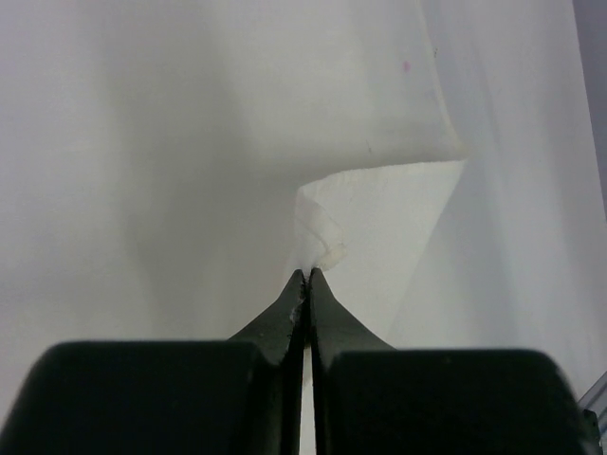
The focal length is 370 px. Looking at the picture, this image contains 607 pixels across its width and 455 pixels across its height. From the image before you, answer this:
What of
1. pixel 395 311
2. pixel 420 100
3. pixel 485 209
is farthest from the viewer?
pixel 485 209

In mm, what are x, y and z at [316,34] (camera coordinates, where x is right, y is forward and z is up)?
(5, 260, 137)

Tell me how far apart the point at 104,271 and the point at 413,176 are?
233 mm

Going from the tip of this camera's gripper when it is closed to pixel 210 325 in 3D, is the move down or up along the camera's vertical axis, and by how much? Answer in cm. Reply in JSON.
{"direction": "down", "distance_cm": 3.8}

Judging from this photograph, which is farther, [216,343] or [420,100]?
[420,100]

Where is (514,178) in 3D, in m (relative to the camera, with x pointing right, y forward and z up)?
(0.214, 0.385, 0.053)

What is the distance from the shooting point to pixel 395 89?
29.8 cm

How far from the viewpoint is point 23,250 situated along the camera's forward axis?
0.173 meters

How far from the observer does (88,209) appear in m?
0.187

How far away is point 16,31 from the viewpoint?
0.569 ft

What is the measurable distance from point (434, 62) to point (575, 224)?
11.31 inches

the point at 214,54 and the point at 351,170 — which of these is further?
the point at 351,170

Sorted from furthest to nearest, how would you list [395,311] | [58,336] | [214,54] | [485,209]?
[485,209] → [395,311] → [214,54] → [58,336]

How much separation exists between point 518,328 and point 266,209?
30.6 cm

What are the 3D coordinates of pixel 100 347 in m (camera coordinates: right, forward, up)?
(-0.020, 0.035, -0.011)

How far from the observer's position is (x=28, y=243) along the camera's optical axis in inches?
6.84

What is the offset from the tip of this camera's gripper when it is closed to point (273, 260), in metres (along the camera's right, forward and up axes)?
(-0.021, 0.090, -0.001)

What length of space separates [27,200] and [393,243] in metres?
0.233

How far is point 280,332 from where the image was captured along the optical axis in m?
0.086

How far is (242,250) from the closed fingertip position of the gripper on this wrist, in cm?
8.9

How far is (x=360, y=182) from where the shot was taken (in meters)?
0.276

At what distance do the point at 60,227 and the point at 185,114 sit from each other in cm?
8.9

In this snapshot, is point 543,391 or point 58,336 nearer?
point 543,391

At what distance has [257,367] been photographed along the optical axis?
0.040 m

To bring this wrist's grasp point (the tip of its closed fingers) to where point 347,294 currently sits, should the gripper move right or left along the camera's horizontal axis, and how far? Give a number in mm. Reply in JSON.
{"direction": "right", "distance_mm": 29}

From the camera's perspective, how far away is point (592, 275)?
472 millimetres

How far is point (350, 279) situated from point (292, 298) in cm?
16.2
